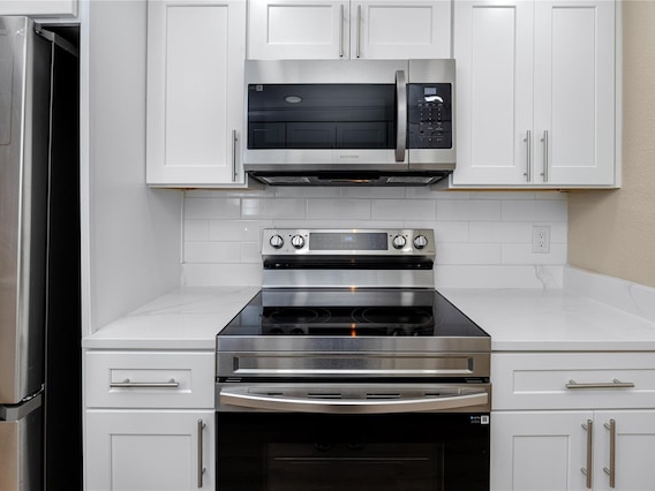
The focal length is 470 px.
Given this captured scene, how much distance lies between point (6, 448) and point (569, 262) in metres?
2.11

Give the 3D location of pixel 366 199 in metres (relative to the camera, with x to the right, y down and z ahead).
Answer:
(0.17, -0.20, 2.06)

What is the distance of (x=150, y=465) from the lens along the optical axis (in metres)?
1.31

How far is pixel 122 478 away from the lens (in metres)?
1.32

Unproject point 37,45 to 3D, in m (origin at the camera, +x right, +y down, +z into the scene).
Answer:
(-0.76, -0.53, 1.23)

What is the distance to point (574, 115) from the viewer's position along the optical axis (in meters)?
1.71

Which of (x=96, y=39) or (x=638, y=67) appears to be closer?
(x=96, y=39)

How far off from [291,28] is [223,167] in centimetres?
56

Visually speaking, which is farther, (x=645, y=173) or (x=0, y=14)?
(x=645, y=173)

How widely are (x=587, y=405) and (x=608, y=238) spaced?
730mm

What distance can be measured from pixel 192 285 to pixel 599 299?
1672 millimetres

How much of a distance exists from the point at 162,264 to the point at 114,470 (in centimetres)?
79

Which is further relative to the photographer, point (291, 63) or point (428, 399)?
point (291, 63)

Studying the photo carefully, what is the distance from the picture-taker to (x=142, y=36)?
168 cm

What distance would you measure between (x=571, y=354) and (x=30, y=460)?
1502 mm

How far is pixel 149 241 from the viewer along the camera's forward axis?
5.71 feet

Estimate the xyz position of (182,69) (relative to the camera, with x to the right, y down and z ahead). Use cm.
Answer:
(-53, -64, 171)

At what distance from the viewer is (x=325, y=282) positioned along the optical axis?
2018mm

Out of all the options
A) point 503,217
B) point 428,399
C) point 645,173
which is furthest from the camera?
point 503,217

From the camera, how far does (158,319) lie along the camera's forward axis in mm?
1498

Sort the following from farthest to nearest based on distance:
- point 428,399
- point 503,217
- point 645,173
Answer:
point 503,217 > point 645,173 > point 428,399

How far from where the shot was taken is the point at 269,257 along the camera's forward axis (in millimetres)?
2012

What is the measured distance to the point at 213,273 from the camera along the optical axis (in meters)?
2.08
